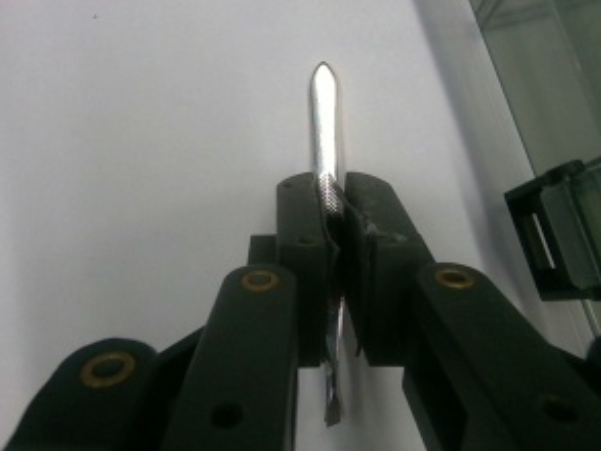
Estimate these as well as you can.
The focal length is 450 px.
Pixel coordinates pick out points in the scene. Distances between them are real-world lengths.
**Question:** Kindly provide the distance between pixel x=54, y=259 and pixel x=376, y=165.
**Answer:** 3.3 inches

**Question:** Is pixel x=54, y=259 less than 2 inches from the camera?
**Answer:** no

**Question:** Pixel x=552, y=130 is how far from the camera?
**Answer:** 3.7 inches

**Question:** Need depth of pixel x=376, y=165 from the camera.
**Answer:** 4.4 inches

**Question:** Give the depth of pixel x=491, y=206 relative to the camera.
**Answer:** 4.3 inches

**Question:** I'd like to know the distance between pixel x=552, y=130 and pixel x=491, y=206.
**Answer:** 0.9 inches

